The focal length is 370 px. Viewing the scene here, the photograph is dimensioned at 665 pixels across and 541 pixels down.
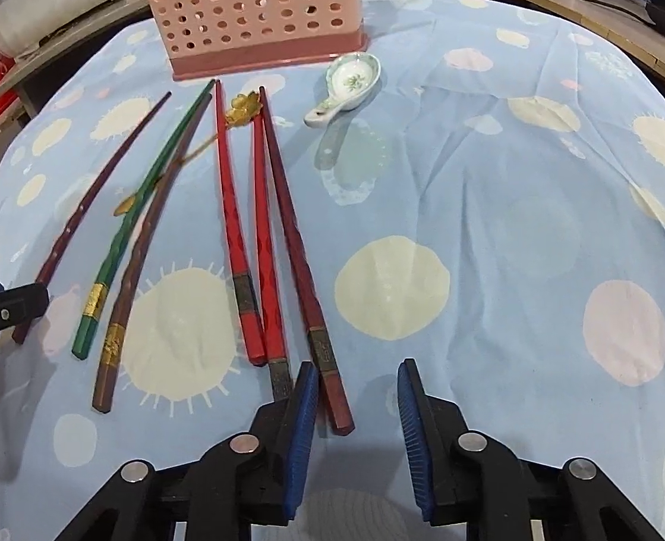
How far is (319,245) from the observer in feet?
0.54

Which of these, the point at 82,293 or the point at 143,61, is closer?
the point at 82,293

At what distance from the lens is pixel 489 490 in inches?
2.15

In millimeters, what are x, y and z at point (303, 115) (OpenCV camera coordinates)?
(-20, -100, 224)

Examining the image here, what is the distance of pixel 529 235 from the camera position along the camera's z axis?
14.9cm

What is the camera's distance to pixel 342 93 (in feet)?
0.74

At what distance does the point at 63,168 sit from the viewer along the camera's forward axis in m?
0.24

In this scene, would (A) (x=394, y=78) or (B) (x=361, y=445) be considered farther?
(A) (x=394, y=78)

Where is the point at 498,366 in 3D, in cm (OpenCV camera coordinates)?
(6.1, 3.5, 12.2)

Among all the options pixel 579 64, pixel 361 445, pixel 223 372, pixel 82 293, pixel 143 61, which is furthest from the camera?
pixel 143 61

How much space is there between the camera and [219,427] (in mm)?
123

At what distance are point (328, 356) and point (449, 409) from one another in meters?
0.06

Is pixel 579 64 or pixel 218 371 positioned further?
pixel 579 64

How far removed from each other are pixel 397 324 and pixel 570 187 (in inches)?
4.60

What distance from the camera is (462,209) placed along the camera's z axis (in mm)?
162

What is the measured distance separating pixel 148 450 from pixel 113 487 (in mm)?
74

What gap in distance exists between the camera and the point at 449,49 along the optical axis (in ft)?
0.86

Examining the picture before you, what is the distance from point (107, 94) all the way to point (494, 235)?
1.303 ft

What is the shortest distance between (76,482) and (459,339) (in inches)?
6.74

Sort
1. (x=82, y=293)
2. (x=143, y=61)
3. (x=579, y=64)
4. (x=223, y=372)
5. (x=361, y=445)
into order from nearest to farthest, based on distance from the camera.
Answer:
(x=361, y=445) < (x=223, y=372) < (x=82, y=293) < (x=579, y=64) < (x=143, y=61)

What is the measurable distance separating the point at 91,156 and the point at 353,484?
29.5 centimetres

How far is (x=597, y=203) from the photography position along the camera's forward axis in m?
0.15

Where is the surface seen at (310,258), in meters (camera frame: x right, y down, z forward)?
(-0.010, -0.005, 0.161)
